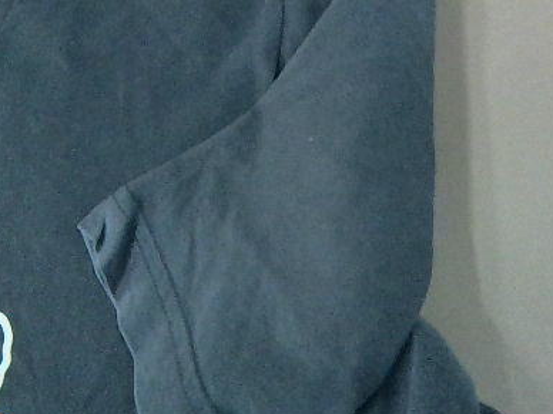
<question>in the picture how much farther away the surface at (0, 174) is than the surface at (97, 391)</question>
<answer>40mm</answer>
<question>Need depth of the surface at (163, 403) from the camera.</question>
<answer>212mm</answer>
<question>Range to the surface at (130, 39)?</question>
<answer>281mm</answer>
